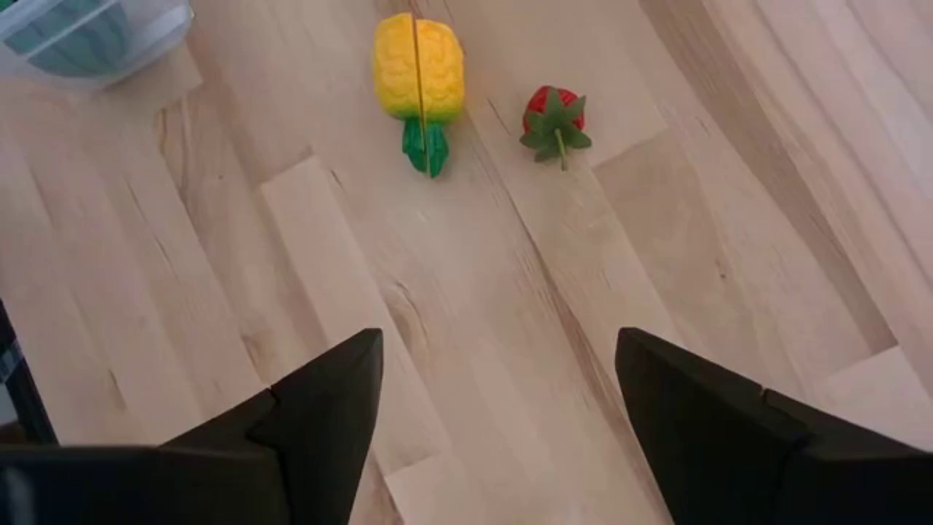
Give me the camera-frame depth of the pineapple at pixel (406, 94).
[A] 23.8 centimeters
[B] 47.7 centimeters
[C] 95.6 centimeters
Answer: A
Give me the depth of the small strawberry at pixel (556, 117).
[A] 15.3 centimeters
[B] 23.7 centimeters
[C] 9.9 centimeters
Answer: B
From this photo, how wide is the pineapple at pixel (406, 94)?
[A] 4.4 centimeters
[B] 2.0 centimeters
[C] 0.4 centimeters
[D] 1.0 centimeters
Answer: A
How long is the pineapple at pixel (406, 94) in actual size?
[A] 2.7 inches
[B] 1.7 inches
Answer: A
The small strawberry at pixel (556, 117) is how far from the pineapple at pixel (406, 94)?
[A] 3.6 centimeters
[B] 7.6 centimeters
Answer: B
